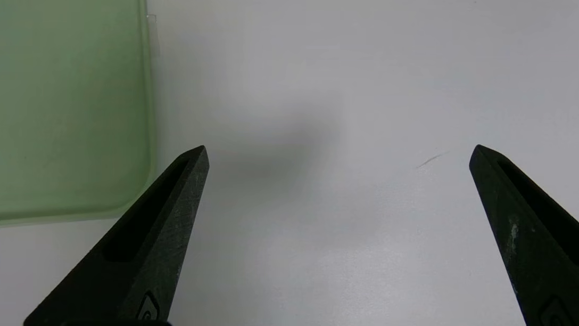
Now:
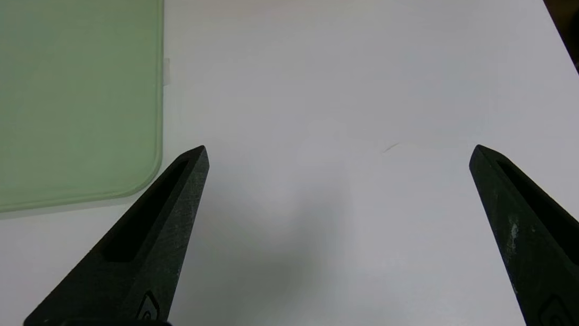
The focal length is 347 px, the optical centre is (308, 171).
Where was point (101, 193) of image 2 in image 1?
[86, 202]
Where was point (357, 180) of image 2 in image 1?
[384, 199]
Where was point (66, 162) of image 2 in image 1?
[35, 159]
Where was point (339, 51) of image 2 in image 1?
[376, 26]
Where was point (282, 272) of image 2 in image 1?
[297, 299]
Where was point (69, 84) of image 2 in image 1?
[21, 47]
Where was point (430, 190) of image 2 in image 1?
[459, 215]
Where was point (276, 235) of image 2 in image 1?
[292, 259]
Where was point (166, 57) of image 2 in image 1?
[152, 14]
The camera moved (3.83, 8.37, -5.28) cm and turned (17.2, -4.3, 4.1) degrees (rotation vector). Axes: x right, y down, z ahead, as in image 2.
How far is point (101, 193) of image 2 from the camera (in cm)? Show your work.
In image 1: (86, 202)
Lens distortion: small
Without the rotation = (86, 202) rotated by (-17.2, 4.3, -4.1) degrees = (112, 325)
Disparity in y = 325 - 193 = 132 px
Pixels from centre = 325 - 171 = 154 px
Depth = (focal length * move down - pixels from centre * move ahead) / disparity = (347 * 8.37 - 154 * (-5.28)) / 132 = (2904.39 - (-813.12)) / 132 = 3717.51 / 132 = 28.2 cm
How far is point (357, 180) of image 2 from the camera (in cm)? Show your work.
In image 1: (384, 199)
Lens distortion: small
Without the rotation = (384, 199) rotated by (-17.2, 4.3, -4.1) degrees = (424, 304)
Disparity in y = 304 - 180 = 124 px
Pixels from centre = 304 - 171 = 133 px
Depth = (focal length * move down - pixels from centre * move ahead) / disparity = (347 * 8.37 - 133 * (-5.28)) / 124 = (2904.39 - (-702.24)) / 124 = 3606.63 / 124 = 29.1 cm
